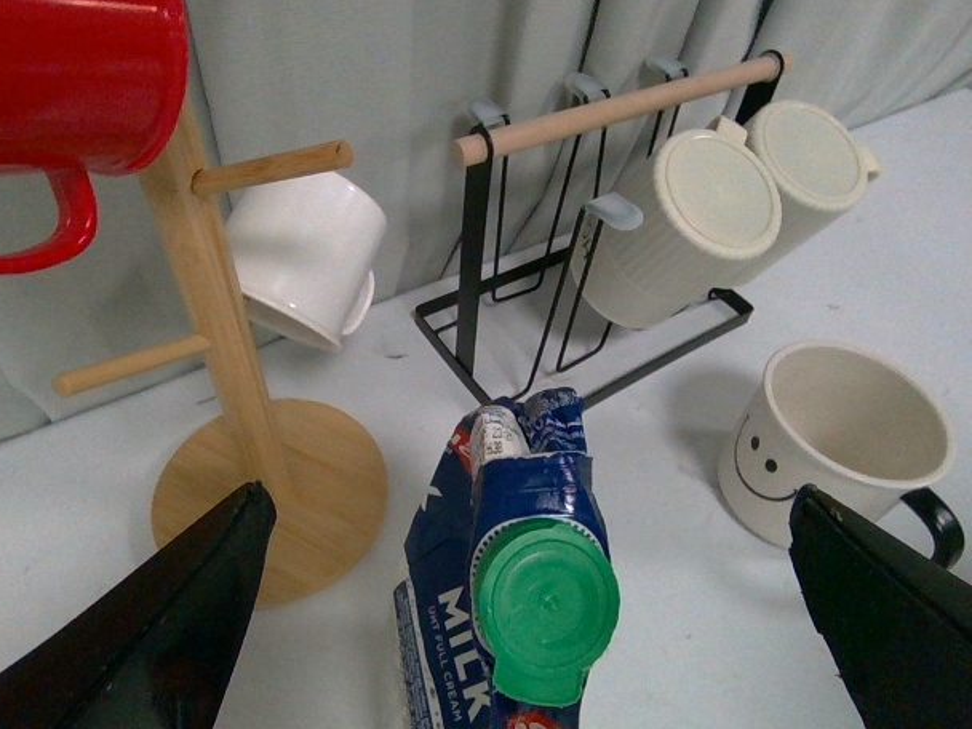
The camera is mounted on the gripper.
The gap from the gripper tips to the green cap at (x=544, y=601) is around 4.0 centimetres.
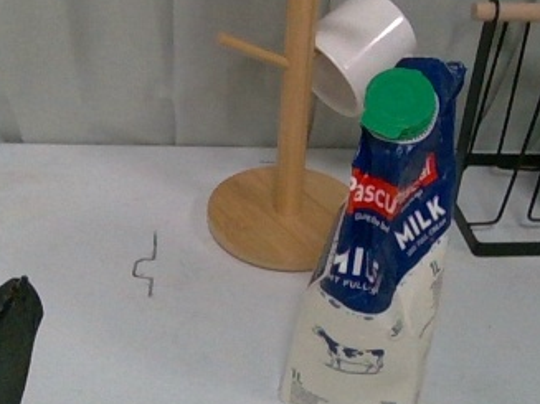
The gap from the gripper tips to the milk is around 20.6 centimetres.
